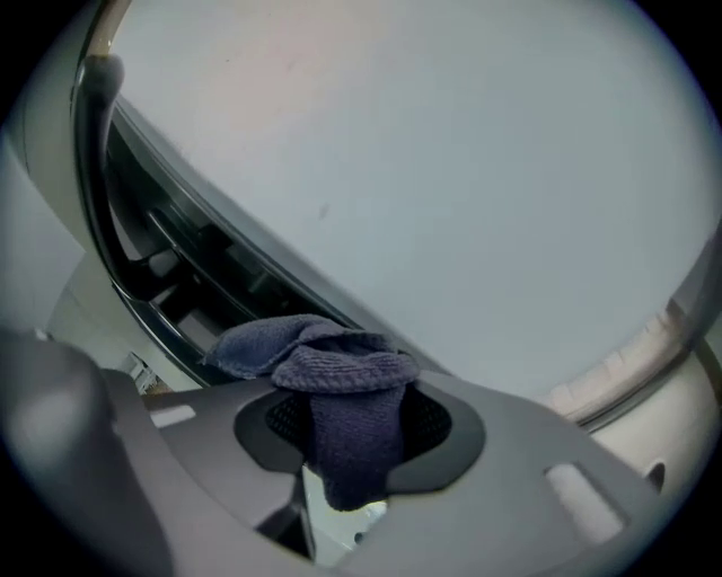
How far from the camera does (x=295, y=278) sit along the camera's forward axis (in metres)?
0.091

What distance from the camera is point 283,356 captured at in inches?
2.88

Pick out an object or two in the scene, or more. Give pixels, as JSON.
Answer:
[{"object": "frosted pane", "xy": [451, 169]}, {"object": "dark blue cloth", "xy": [339, 400]}]

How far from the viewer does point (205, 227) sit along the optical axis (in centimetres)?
8.2

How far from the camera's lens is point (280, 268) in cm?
8.9

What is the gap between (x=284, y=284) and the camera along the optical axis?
9.2 cm
